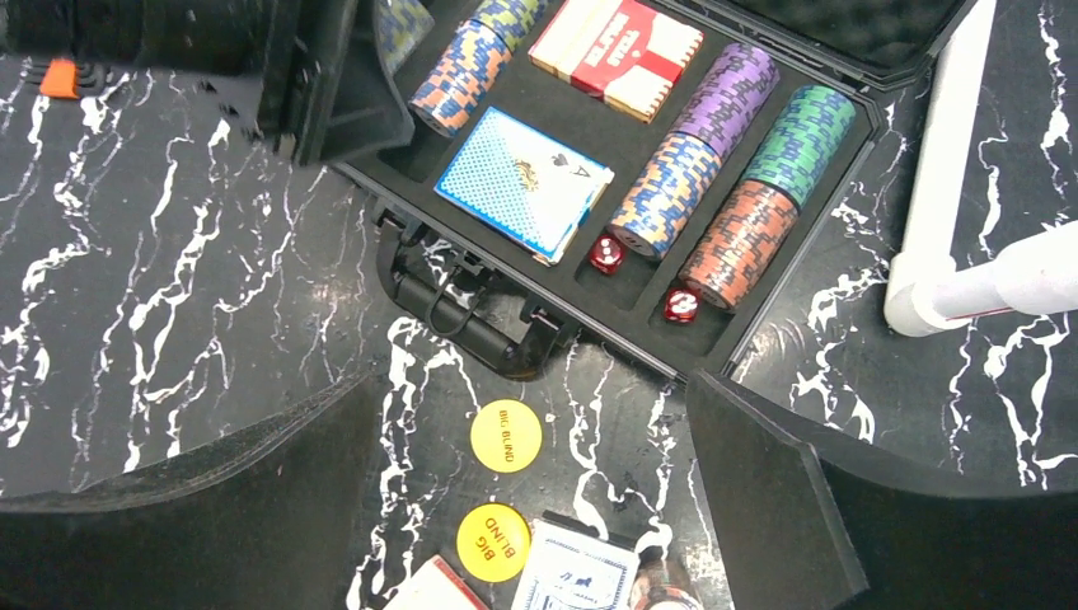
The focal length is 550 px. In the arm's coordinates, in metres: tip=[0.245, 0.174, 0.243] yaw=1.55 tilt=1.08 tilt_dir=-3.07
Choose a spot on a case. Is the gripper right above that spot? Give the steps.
Case: pixel (858, 47)
Where the gripper would land: (590, 405)
Offset right in the picture ≈ 0.175 m
Offset up in the picture ≈ 0.214 m
Picture right, in the arm's axes = (cos(yaw), sin(yaw)) = (cos(1.55), sin(1.55)) = (0.021, 1.000)
Picture up, in the arm's axes = (-sin(yaw), cos(yaw)) = (-1.000, 0.021)
Move = offset right * picture right + offset up * picture up = 0.175 * (0.021, 1.000) + 0.214 * (-1.000, 0.021) = (-0.210, 0.179) m
Goal = tip + move = (0.245, 0.174) + (-0.210, 0.179) = (0.035, 0.353) m
Distance to move = sqrt((-0.210)^2 + 0.179^2) = 0.276 m
Lined up (within 0.02 m)? 0.276 >= 0.02, so no
